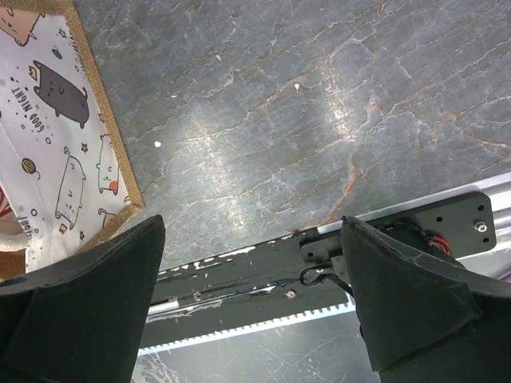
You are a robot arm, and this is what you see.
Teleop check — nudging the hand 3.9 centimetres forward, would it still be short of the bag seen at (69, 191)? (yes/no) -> Yes.
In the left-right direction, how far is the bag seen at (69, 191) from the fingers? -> 0.149 metres to the left.
